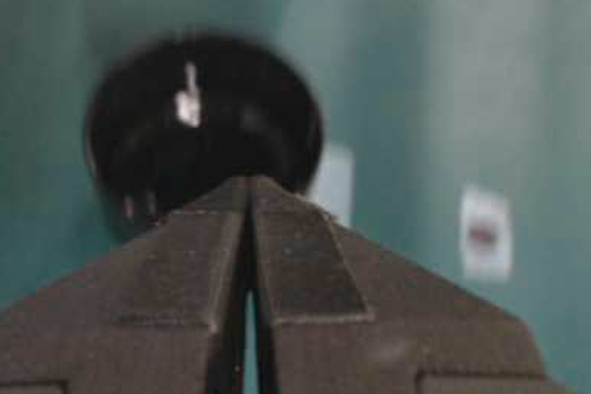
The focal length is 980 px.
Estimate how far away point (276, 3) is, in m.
0.388
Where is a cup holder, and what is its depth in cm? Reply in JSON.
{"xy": [203, 122], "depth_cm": 35.3}
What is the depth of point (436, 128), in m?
0.368
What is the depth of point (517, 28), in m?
0.388
